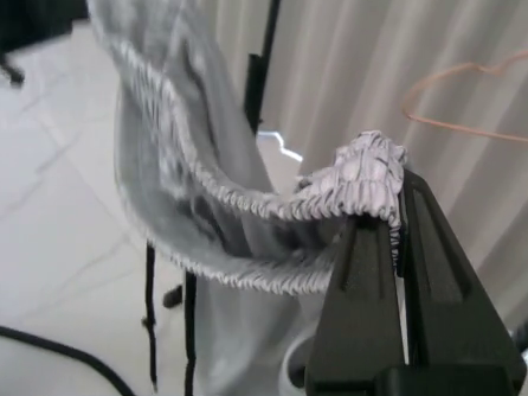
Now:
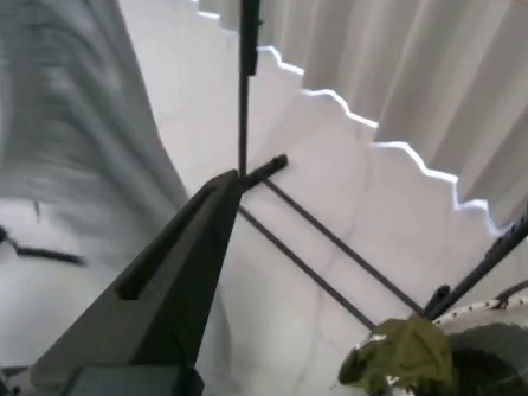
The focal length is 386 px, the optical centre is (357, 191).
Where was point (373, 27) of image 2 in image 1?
[372, 126]
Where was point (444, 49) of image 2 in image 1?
[438, 153]
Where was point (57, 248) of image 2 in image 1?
[16, 322]
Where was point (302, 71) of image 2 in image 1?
[301, 158]
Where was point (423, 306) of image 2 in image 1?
out of view
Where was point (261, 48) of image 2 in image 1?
[265, 132]
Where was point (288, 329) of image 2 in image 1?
out of view
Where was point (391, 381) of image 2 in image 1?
out of view
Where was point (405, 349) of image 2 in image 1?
out of view
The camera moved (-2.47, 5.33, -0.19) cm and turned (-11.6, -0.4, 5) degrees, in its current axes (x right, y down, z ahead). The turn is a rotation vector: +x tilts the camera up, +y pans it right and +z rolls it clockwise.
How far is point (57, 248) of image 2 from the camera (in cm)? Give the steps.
Same point in image 1: (16, 322)
Lens distortion: too large to triangulate
Depth by eye ~ 104.1 cm
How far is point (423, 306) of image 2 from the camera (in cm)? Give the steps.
Same point in image 1: out of view, so can't triangulate
Depth by eye ~ 118.2 cm
